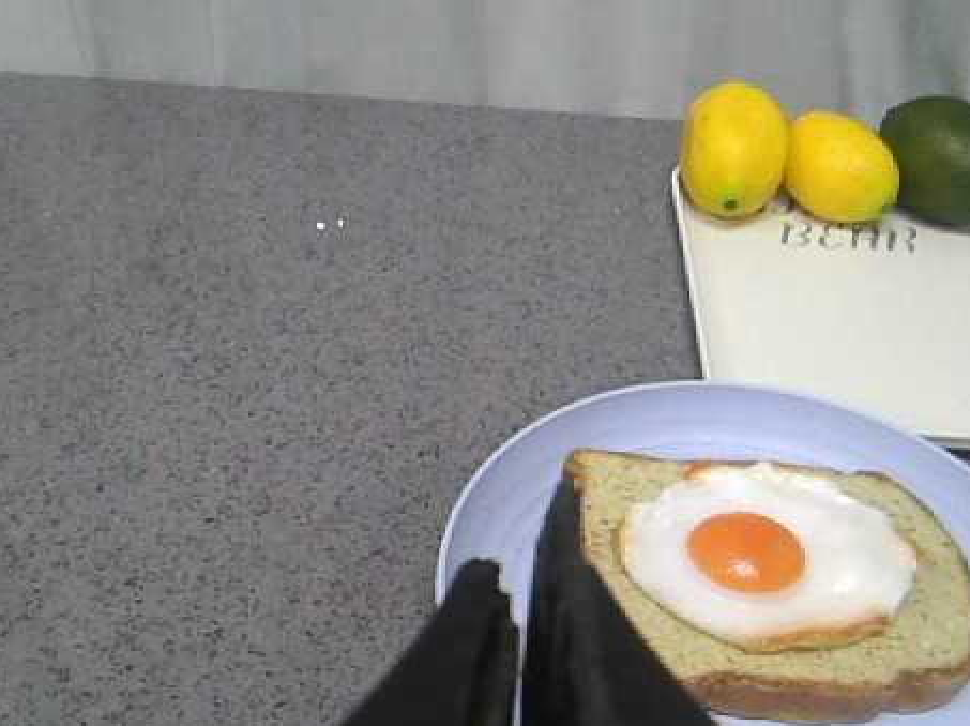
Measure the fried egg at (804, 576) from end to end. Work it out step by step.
Real span ≈ 9.1 cm
Endpoints: (658, 496), (889, 622)
Span in the image = sqrt((889 - 658)^2 + (622 - 496)^2) = 263 px
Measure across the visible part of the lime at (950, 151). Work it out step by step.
Real span ≈ 7.7 cm
Endpoints: (937, 95), (968, 222)
Span in the image = sqrt((968 - 937)^2 + (222 - 95)^2) = 131 px
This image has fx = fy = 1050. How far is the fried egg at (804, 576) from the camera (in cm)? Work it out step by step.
Depth = focal length * real span / span in the image = 1050 * 9.1 / 263 = 36.3 cm
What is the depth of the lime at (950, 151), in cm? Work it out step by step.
Depth = focal length * real span / span in the image = 1050 * 7.7 / 131 = 61.7 cm
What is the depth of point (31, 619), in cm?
36.9
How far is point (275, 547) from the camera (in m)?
0.40
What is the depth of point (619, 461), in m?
0.41
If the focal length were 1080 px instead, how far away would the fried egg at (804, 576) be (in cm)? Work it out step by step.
Depth = focal length * real span / span in the image = 1080 * 9.1 / 263 = 37.4 cm
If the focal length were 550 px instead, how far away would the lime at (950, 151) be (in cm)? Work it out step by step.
Depth = focal length * real span / span in the image = 550 * 7.7 / 131 = 32.3 cm
